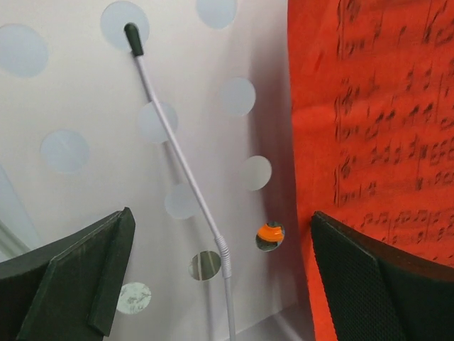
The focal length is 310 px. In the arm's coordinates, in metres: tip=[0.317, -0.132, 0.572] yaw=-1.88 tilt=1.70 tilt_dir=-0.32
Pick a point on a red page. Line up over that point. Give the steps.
Red page: at (411, 121)
Going straight down, the gripper lands at: (223, 235)
Offset right in the image: about 0.089 m
Offset up in the image: about 0.019 m
Image right, in the arm's axes = (cos(yaw), sin(yaw)) = (cos(-1.88), sin(-1.88)) = (-0.304, -0.953)
Image up, in the arm's axes = (-sin(yaw), cos(yaw)) = (0.953, -0.304)
Move = offset right * image right + offset up * image up = 0.089 * (-0.304, -0.953) + 0.019 * (0.953, -0.304) = (-0.009, -0.091) m
Target = tip + move = (0.317, -0.132) + (-0.009, -0.091) = (0.308, -0.223) m
Length of the move = sqrt((-0.009)^2 + (-0.091)^2) = 0.091 m
Lined up to begin with (within 0.02 m)? 0.091 >= 0.02, so no
